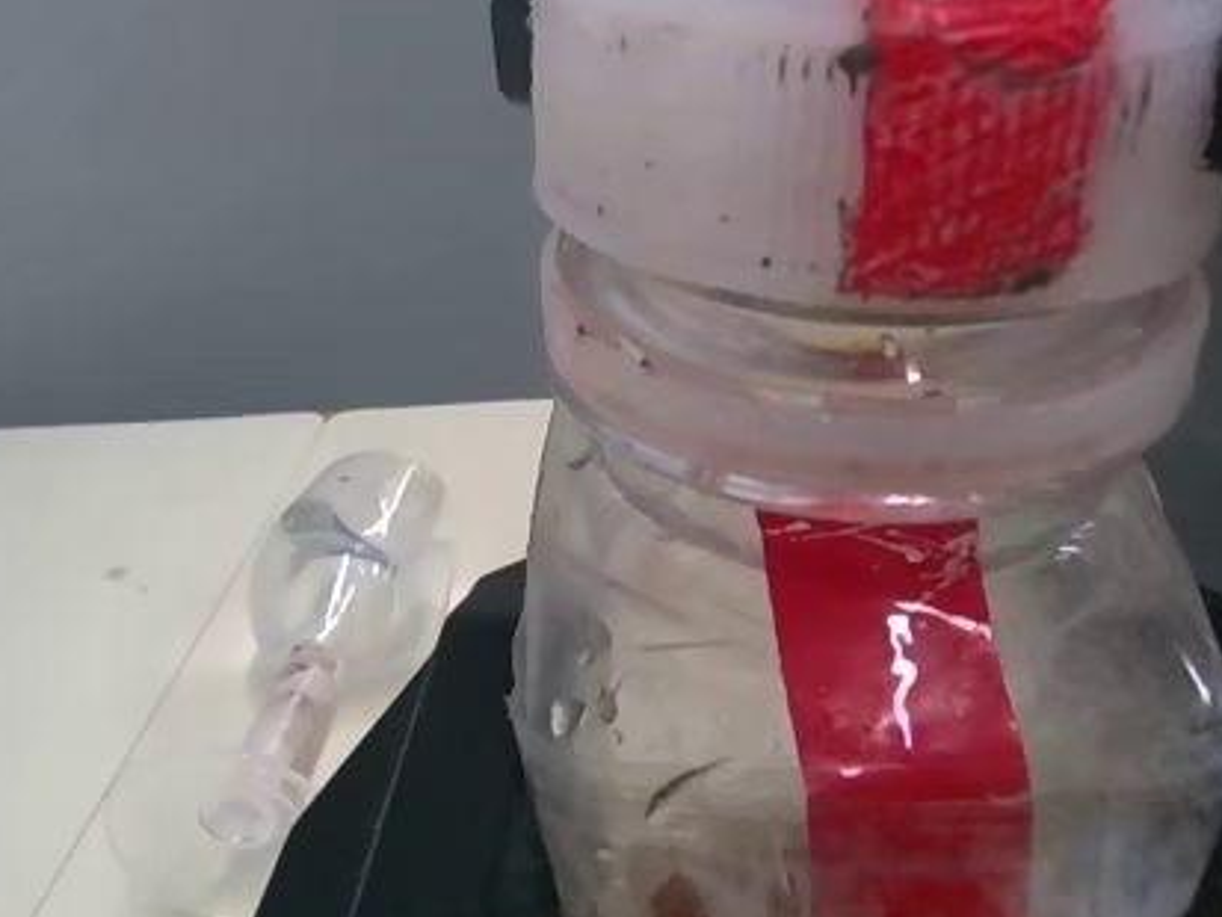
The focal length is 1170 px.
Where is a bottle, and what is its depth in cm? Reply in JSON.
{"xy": [877, 714], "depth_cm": 5.9}
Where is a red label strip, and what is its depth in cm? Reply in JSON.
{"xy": [957, 161], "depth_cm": 5.4}
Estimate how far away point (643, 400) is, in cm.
6.1
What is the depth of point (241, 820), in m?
0.32
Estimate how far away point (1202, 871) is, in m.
0.06
